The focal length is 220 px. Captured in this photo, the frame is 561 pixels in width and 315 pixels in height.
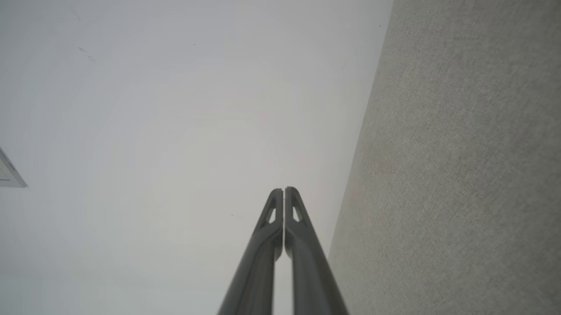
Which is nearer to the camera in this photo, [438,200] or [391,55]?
[438,200]

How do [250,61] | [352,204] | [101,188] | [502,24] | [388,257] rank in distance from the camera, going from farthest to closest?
[101,188] → [250,61] → [352,204] → [388,257] → [502,24]

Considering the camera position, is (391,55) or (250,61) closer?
(391,55)

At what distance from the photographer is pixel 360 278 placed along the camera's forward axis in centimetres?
35.3

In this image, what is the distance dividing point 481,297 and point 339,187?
538 millimetres

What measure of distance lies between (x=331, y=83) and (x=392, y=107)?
0.934 feet

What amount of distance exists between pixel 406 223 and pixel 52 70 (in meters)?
0.755

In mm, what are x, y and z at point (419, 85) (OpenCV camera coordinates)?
(148, -73, 227)

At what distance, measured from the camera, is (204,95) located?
1.709 feet

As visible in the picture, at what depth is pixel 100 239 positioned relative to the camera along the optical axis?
69.4 cm

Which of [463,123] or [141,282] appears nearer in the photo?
[463,123]

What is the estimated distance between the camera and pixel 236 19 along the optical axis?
0.474 metres

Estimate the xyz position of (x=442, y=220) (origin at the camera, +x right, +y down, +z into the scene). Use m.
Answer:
(0.140, 0.057, 0.183)

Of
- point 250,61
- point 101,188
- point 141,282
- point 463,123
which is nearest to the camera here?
point 463,123

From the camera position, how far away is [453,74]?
0.180 metres

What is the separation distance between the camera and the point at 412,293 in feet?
0.717

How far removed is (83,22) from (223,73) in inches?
12.40

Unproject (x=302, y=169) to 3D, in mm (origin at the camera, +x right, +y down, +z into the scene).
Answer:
(69, 43, 641)

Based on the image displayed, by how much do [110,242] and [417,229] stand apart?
87.0cm

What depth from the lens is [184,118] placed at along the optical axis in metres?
0.541

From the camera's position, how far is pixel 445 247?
0.179 meters

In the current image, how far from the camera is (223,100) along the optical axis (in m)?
0.528

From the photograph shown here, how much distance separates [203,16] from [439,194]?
1.706 ft
